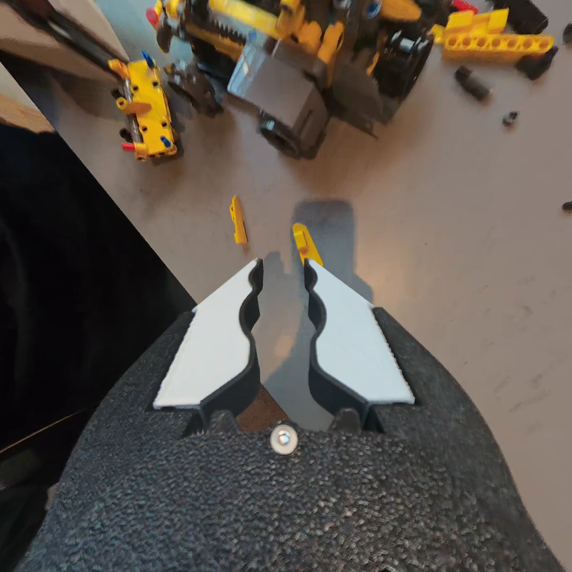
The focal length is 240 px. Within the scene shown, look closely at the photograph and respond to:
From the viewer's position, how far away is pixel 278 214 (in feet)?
0.63

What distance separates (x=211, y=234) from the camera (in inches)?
8.22

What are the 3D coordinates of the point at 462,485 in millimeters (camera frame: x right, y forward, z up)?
(35, 48, -40)

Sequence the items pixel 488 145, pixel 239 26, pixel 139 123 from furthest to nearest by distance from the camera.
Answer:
1. pixel 139 123
2. pixel 488 145
3. pixel 239 26

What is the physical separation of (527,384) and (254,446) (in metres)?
0.21

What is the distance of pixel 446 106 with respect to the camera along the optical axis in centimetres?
15.8

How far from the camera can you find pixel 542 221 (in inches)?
6.00

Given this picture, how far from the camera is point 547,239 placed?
15.3 cm

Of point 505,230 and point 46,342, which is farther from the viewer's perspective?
point 46,342

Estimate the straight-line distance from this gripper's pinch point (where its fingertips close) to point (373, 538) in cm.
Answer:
12.7

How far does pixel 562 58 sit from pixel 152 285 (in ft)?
1.32

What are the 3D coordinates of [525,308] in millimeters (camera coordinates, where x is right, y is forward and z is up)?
(159, 160, -15)

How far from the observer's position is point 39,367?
0.23m

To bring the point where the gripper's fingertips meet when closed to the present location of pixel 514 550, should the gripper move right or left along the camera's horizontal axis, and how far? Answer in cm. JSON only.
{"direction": "right", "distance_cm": 3.8}

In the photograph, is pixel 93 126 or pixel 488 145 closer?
pixel 488 145

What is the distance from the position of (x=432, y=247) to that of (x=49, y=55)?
9.67 inches

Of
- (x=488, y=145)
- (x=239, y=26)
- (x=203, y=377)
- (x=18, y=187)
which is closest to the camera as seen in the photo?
(x=203, y=377)

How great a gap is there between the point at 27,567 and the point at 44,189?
30.8 centimetres

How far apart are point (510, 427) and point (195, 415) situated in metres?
0.22

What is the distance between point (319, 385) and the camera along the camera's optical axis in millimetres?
73

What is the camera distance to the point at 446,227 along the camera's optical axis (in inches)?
6.53

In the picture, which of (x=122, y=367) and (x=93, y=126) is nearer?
(x=93, y=126)

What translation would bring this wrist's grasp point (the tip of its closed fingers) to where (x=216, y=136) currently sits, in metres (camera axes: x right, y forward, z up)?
(-0.057, 0.045, 0.110)

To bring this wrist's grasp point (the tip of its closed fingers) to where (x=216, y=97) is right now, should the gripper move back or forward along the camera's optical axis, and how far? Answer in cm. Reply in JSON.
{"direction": "forward", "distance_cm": 4.2}

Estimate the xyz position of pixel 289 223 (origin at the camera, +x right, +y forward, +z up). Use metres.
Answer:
(0.002, 0.192, 0.050)

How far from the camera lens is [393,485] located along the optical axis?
45 mm

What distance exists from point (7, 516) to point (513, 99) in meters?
0.60
